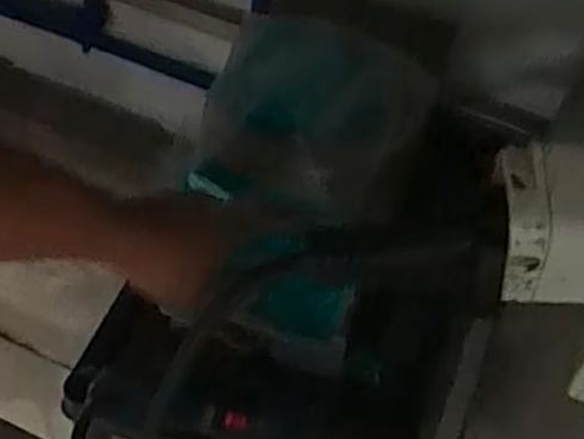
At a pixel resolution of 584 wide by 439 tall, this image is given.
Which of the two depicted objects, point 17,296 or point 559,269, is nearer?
point 559,269

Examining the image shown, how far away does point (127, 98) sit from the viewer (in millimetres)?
1134

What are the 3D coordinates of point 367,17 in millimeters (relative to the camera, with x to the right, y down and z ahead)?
(63, -170, 689)

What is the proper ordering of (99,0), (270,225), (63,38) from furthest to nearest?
(63,38) → (99,0) → (270,225)

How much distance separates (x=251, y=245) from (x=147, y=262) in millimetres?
142

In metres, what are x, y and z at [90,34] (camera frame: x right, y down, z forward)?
(-0.258, -0.235, 1.030)

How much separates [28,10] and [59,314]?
1.292ft

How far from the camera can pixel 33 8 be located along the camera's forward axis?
1.028 m

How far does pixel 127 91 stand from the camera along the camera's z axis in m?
1.118

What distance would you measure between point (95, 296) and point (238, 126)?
433 mm

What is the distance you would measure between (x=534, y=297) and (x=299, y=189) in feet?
1.360

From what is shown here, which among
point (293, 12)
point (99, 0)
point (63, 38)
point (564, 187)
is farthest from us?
point (63, 38)

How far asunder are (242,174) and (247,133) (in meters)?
0.032

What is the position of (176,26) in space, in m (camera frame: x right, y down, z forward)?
(-0.133, -0.221, 0.930)

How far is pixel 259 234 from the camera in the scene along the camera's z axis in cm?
61.9

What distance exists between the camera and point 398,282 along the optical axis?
65.9 centimetres

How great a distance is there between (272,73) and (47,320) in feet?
1.654

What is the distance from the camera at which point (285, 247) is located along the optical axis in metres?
0.621

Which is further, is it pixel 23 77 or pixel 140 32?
pixel 23 77

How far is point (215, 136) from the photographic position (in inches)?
24.21

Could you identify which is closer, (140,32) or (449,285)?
(449,285)

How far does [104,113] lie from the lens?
3.899ft

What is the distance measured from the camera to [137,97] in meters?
1.122
